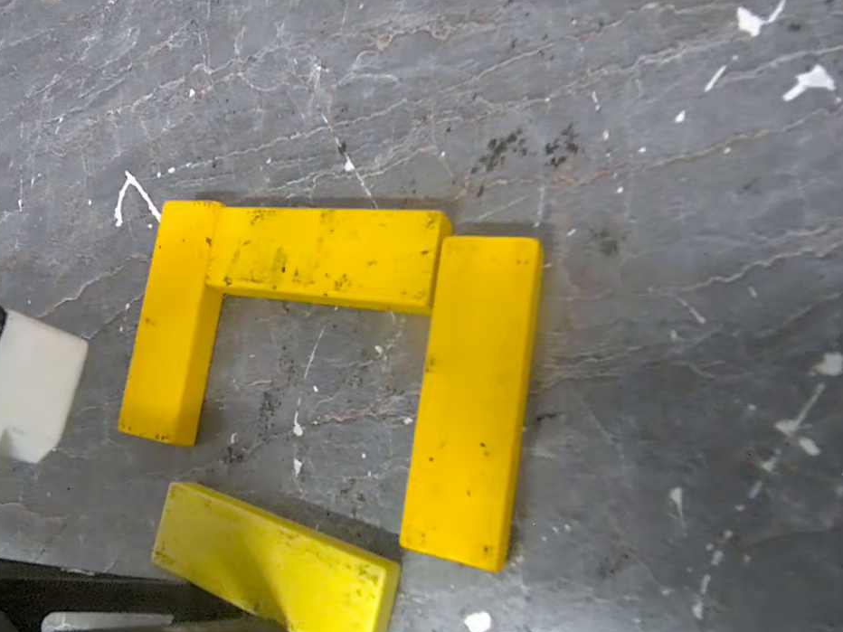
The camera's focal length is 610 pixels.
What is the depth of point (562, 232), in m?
0.187
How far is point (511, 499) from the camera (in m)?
0.172
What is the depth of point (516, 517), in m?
0.179
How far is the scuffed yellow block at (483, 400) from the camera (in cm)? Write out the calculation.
Actual size: about 3.0 cm
Opposite edges: (422, 392), (525, 407)
Size in pixels = sqrt((525 - 422)^2 + (407 - 392)^2) = 104 px
Distance = focal length * actual size / size in pixels = 610 * 3.0 / 104 = 17.6 cm
